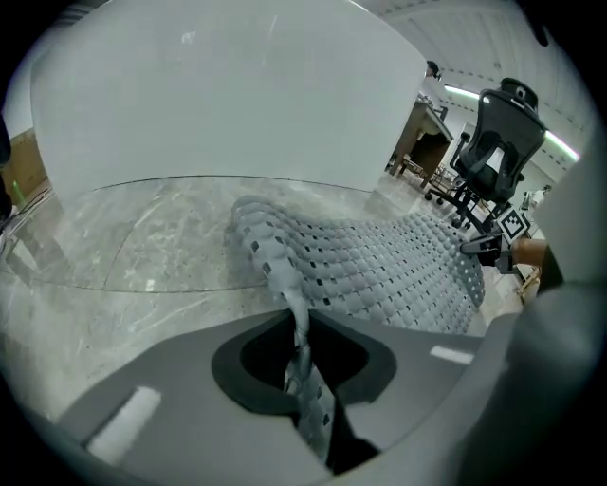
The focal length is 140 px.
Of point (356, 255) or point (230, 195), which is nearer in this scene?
point (356, 255)

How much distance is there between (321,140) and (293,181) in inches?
6.11

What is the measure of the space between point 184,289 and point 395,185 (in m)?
1.192

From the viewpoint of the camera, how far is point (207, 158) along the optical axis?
1.065 feet

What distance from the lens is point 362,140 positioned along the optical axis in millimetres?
409

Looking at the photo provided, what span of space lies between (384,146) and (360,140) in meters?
0.121

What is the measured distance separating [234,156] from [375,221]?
0.428 meters

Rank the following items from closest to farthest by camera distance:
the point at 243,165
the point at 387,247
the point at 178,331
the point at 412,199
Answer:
the point at 178,331, the point at 387,247, the point at 243,165, the point at 412,199

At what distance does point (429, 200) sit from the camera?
988 mm

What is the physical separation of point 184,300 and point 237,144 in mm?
384

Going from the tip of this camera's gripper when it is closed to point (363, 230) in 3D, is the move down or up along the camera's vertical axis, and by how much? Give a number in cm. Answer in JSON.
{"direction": "up", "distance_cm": 7.6}

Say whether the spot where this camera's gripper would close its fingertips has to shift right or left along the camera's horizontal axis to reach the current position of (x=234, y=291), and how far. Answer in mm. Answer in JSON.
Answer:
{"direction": "left", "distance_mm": 91}

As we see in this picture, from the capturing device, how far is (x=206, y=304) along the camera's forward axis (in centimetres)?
14.6

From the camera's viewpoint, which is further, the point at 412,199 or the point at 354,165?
the point at 412,199

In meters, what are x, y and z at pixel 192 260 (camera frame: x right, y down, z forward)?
(-0.157, 0.028, 0.177)

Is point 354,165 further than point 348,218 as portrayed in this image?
Yes

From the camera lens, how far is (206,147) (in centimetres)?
30.3

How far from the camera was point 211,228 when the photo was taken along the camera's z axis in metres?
0.227

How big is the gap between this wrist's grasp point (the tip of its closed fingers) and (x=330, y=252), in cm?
10.8

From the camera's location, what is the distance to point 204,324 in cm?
13.0

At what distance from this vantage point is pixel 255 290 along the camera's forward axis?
0.173 meters

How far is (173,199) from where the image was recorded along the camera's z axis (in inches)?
9.97

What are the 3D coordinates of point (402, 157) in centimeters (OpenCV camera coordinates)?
(94.3, -78.2, 105.2)

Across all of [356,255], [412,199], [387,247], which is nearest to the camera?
[356,255]

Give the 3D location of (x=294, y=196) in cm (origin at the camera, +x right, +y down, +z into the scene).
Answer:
(-1.7, -11.6, 36.6)

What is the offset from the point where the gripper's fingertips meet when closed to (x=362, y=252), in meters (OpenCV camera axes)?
(0.094, -0.036, 0.114)

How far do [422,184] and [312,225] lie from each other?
2132 millimetres
